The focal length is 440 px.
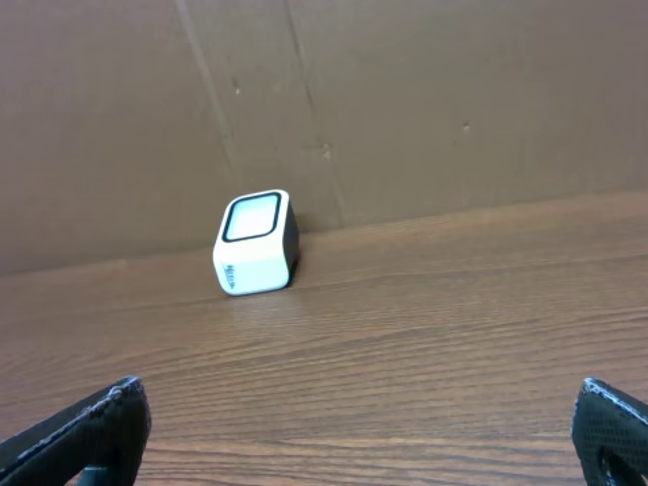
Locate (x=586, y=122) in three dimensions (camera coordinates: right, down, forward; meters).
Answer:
(0.328, -0.151, 0.518)

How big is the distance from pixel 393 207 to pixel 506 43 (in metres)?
0.256

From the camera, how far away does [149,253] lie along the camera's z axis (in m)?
0.788

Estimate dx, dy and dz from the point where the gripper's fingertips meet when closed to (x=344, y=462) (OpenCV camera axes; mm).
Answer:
(7, 115, 202)

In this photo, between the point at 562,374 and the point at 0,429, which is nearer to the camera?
the point at 562,374

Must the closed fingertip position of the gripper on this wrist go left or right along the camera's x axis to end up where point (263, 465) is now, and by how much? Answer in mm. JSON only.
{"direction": "left", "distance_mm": 49}

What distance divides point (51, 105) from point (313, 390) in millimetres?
629

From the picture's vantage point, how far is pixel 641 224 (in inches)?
17.88

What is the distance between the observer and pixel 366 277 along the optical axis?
510 mm

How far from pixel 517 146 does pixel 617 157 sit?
125 millimetres

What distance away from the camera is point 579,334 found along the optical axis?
33.8 centimetres

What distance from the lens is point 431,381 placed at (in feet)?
1.112

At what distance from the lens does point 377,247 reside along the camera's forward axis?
572 mm

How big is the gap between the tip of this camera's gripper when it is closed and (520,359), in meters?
0.286

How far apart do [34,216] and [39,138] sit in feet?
0.519

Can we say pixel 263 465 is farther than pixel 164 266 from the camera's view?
No

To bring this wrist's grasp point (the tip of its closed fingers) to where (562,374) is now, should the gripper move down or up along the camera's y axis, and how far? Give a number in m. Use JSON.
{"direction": "down", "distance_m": 0.063}

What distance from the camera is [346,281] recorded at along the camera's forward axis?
0.516 m

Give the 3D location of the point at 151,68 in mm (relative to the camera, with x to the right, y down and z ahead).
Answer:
(-241, -247, 636)

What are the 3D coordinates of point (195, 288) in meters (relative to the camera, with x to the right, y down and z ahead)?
(-0.171, 0.061, 0.604)

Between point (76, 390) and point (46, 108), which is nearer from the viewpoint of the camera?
point (76, 390)

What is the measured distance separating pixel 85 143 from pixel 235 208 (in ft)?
1.026

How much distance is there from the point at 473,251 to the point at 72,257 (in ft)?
2.372

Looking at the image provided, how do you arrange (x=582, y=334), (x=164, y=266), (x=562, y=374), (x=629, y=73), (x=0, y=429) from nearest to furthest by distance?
(x=562, y=374) < (x=582, y=334) < (x=0, y=429) < (x=629, y=73) < (x=164, y=266)

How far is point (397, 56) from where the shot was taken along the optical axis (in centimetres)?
54.4

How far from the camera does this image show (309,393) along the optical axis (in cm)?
36.5

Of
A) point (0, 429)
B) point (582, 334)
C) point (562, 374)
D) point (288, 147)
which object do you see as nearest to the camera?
point (562, 374)
